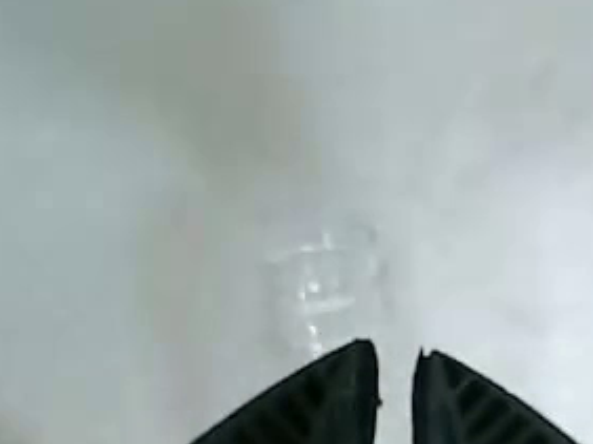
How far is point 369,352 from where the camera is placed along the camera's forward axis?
0.137 meters

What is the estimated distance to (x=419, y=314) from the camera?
16.6 centimetres

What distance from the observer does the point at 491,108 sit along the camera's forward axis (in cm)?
15.3

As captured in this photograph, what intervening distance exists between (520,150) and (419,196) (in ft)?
0.061

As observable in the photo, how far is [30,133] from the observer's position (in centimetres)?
15.8

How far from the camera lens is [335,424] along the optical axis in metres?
0.122

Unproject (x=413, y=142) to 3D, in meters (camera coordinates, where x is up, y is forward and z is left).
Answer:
(0.013, 0.156, -0.019)

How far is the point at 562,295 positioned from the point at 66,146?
0.087m

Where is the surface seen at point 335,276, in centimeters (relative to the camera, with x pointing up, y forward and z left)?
(-0.9, 16.4, -0.7)

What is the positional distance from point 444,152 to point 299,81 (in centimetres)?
2.6

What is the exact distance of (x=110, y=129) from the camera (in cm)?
15.7

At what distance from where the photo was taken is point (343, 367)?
0.430ft

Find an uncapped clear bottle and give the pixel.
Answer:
(322, 287)

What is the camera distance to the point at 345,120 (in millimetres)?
155
